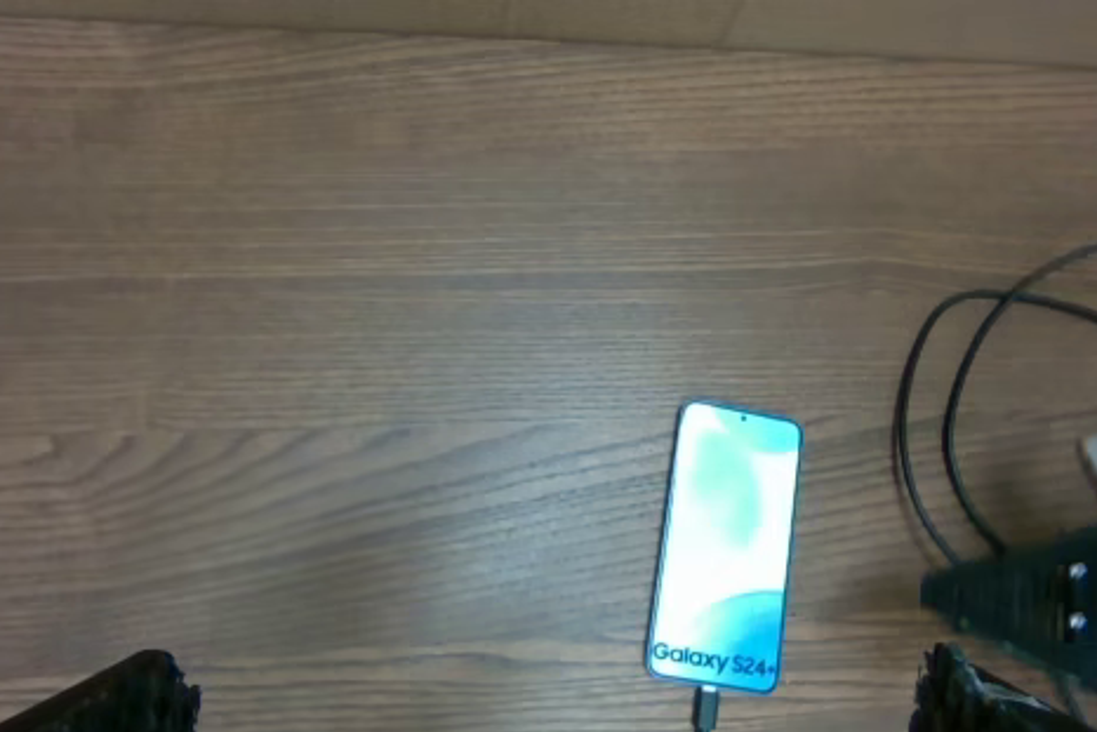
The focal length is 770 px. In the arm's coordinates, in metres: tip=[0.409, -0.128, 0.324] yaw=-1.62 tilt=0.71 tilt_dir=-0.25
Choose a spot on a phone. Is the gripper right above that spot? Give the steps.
Phone: pixel (730, 507)
Where the gripper would land: (456, 625)
Offset right in the picture ≈ 0.154 m
Offset up in the picture ≈ 0.068 m
Picture right, in the arm's axes = (cos(yaw), sin(yaw)) = (cos(-1.62), sin(-1.62)) = (-0.049, -0.999)
Picture up, in the arm's axes = (-sin(yaw), cos(yaw)) = (0.999, -0.049)
Move = offset right · picture right + offset up · picture up = 0.154 · (-0.049, -0.999) + 0.068 · (0.999, -0.049) = (0.060, -0.157) m
Goal = tip + move = (0.409, -0.128) + (0.060, -0.157) = (0.469, -0.285) m
Length of the move = √(0.060² + (-0.157)²) = 0.168 m
Lined up (within 0.02 m)? 0.168 ≥ 0.02, so no
